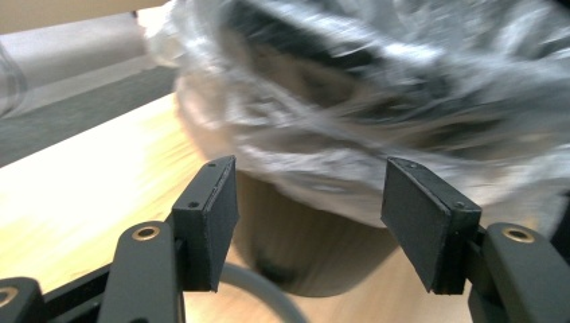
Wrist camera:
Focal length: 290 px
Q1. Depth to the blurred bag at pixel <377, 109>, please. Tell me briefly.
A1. Looks like 14 cm.

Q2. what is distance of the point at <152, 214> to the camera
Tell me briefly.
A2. Around 34 cm.

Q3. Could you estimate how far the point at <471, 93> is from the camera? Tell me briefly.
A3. Maybe 13 cm.

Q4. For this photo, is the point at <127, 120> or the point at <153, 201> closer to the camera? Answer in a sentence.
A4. The point at <153, 201> is in front.

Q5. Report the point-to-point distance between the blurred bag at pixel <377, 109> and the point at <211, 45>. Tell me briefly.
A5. 9 cm or so.

